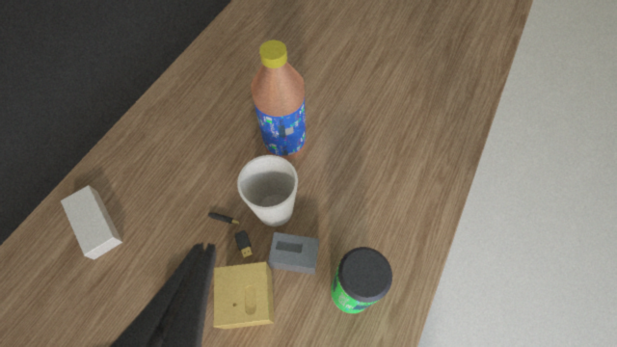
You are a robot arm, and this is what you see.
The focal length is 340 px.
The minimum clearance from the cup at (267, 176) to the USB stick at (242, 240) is 27 millimeters.
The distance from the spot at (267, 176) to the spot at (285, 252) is 104 millimeters.
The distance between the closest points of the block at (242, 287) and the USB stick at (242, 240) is 21 millimeters.
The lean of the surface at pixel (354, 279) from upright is 90°.
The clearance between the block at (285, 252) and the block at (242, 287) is 5 millimeters.
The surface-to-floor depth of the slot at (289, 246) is 6 millimeters.
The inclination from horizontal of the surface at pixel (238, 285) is 0°.
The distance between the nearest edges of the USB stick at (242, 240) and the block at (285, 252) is 28 millimeters.
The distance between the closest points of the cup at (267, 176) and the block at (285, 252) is 16 millimeters.
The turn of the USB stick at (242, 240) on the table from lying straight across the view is 67°.
